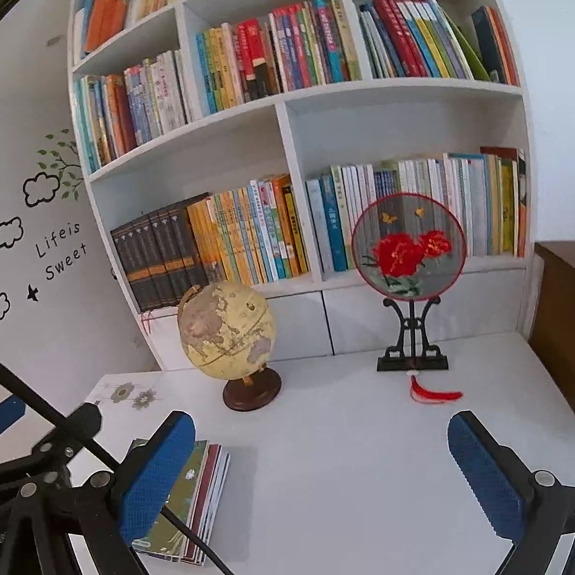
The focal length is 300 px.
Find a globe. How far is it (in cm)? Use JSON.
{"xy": [227, 323], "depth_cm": 49.5}
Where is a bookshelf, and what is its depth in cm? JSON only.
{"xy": [456, 118], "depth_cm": 58.0}
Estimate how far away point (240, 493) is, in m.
0.442
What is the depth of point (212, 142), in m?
0.652
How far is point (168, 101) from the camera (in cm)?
45.4
